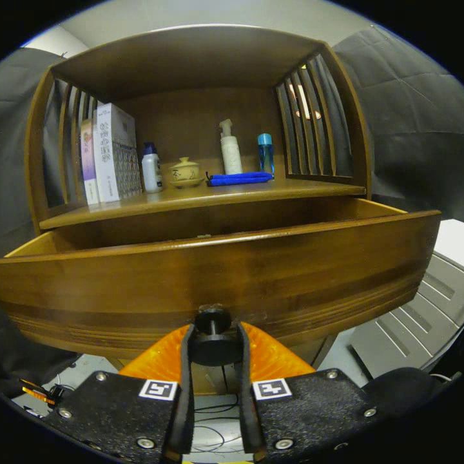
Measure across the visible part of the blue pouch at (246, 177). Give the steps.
Physical size ≈ 14.2 cm
Edge pixels: (206, 181), (273, 176)
Size in the image = √((273 − 206)² + (181 − 176)²) = 67 px
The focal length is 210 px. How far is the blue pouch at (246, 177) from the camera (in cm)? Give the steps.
Depth = focal length × physical size ÷ size in the image = 210 × 14.2 ÷ 67 = 44.5 cm
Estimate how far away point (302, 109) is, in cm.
37.1
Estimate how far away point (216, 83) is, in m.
0.447
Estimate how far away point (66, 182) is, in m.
0.328
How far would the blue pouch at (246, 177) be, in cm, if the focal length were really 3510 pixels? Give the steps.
Depth = focal length × physical size ÷ size in the image = 3510 × 14.2 ÷ 67 = 743.9 cm
